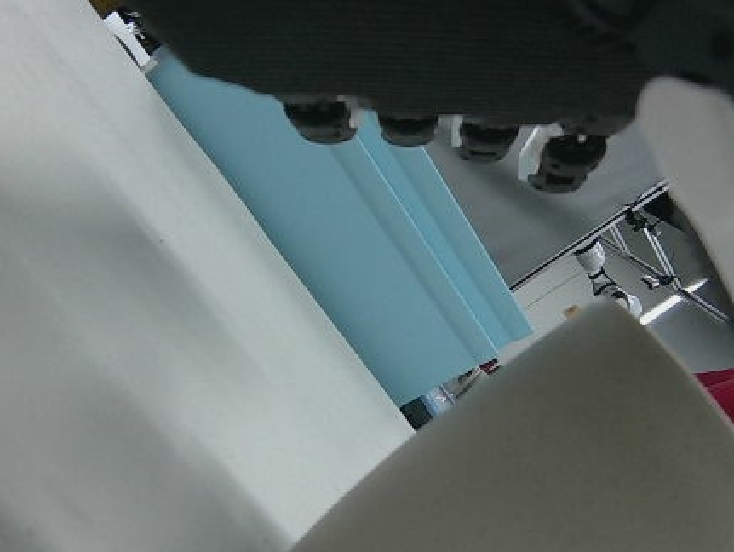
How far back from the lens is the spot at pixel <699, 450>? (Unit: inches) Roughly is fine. 5 inches
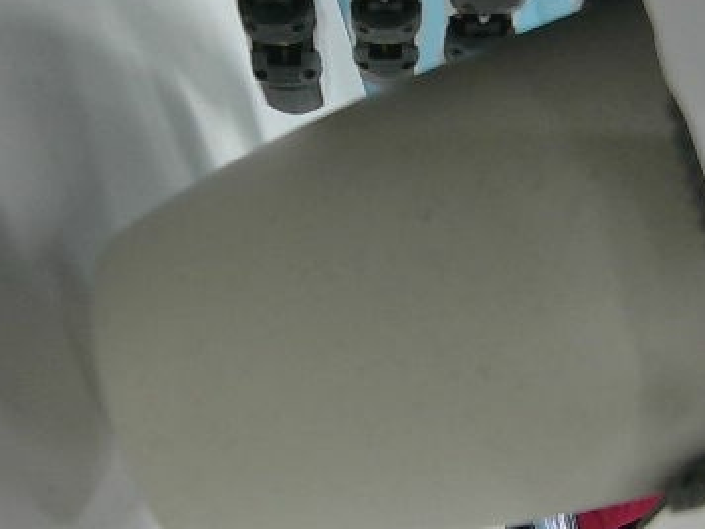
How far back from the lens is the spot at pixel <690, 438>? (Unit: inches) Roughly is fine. 4 inches
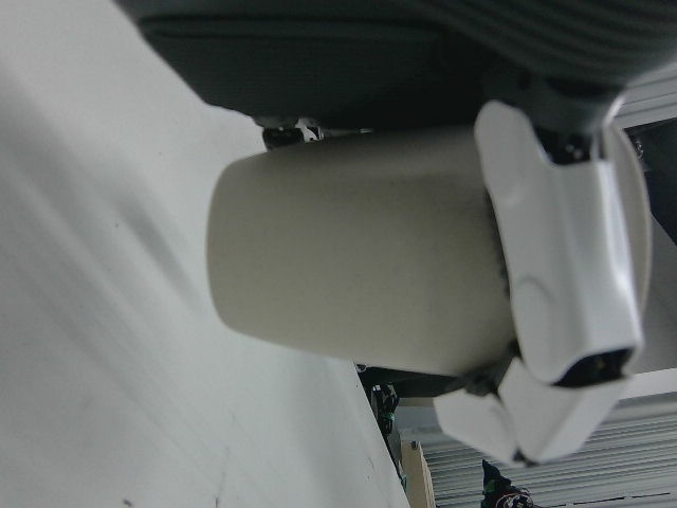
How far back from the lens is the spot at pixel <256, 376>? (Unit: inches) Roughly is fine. 17 inches
